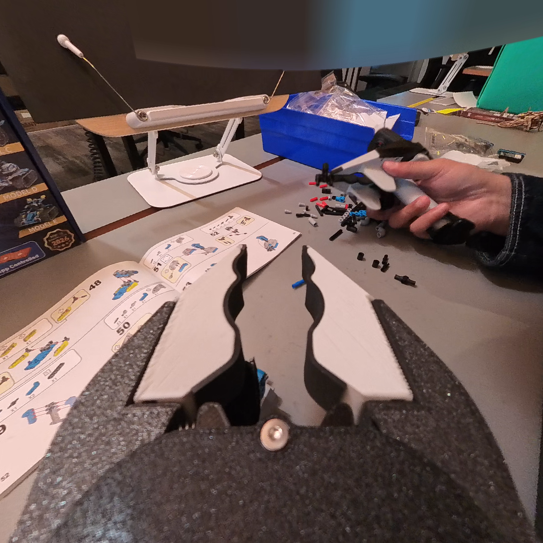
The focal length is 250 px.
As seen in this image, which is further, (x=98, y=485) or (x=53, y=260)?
(x=53, y=260)

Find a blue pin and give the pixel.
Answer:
(297, 283)

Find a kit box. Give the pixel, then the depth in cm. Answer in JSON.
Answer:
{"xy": [11, 199], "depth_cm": 26.8}

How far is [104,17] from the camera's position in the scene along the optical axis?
283mm

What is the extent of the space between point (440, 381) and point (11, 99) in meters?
2.889

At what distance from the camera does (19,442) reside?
0.181 metres

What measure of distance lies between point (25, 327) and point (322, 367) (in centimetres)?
30.6

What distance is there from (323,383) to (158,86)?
0.403m

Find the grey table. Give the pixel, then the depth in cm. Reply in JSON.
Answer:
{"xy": [448, 335], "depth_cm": 24.8}

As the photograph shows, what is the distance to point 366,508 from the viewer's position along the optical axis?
4.2 centimetres

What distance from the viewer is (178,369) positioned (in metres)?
0.069

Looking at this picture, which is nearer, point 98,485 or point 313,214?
point 98,485

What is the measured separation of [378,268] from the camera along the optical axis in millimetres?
319

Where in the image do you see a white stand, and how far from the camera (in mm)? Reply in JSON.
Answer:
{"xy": [192, 177], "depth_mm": 479}

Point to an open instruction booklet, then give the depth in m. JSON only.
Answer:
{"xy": [108, 312], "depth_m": 0.246}

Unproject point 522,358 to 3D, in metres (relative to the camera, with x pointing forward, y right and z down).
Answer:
(0.230, 0.237, 0.082)

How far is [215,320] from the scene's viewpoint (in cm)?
8.5

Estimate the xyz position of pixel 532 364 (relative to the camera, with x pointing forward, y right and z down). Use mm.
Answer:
(225, 242, 86)

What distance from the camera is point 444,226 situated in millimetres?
301

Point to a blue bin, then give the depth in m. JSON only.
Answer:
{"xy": [316, 138], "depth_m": 0.501}

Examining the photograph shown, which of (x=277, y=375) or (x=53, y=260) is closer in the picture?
(x=277, y=375)

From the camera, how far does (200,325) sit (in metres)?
0.083

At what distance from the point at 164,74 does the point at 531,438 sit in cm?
52.3
